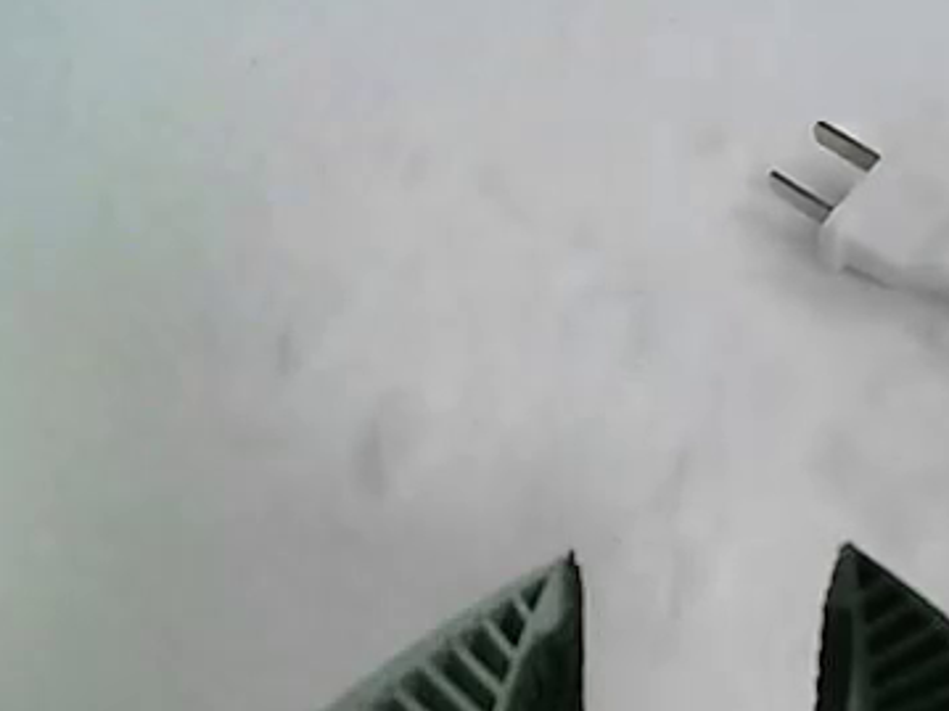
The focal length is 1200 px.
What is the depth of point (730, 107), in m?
0.195
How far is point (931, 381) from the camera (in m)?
0.177
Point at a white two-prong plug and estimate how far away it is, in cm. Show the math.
Location: (897, 228)
Endpoints: (891, 287), (940, 185)
Span in the image = √((940 − 891)² + (287 − 185)²) = 113 px
Physical span ≈ 1.7 cm
Depth = focal length × physical span ÷ span in the image = 1200 × 1.7 ÷ 113 = 18.1 cm
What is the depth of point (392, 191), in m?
0.196
